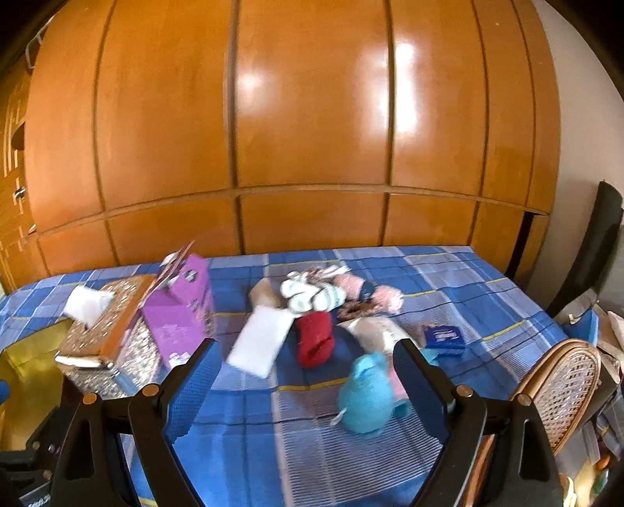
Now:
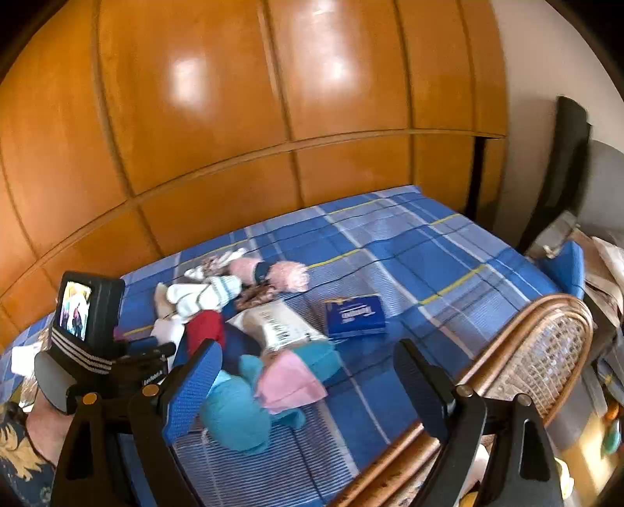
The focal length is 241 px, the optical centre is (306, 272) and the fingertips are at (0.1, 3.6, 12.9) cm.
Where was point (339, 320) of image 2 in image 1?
[433, 339]
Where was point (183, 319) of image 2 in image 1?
[294, 314]
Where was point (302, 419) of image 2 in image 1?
[408, 410]
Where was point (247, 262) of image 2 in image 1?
[355, 279]
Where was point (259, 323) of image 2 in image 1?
[378, 329]
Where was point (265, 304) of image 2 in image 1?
[374, 316]
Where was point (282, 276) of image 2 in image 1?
[387, 297]
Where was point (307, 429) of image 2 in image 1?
[412, 418]
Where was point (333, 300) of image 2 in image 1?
[427, 324]
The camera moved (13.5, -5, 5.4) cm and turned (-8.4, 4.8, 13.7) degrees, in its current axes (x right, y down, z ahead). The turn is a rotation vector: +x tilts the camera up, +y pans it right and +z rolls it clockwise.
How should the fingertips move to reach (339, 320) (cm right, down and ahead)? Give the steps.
In image 1: (433, 339)
Lens distortion: too large to triangulate
Depth by eye ≈ 27.6 cm
Right of the camera ≈ 3.9 cm
Down from the camera ≈ 5.7 cm
Offset = (right, down, depth) - fingertips = (3.9, 5.7, 27.6) - (0.1, 3.6, 12.9) = (3.8, 2.1, 14.7) cm
Would closing now pinch that exact spot? no
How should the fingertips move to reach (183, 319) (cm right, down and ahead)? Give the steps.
In image 1: (294, 314)
Lens distortion: too large to triangulate
Depth by eye ≈ 30.6 cm
Right of the camera ≈ -17.4 cm
Down from the camera ≈ 6.7 cm
Offset = (right, down, depth) - fingertips = (-17.4, 6.7, 30.6) - (0.1, 3.6, 12.9) = (-17.5, 3.1, 17.7) cm
Would closing now pinch that exact spot? no
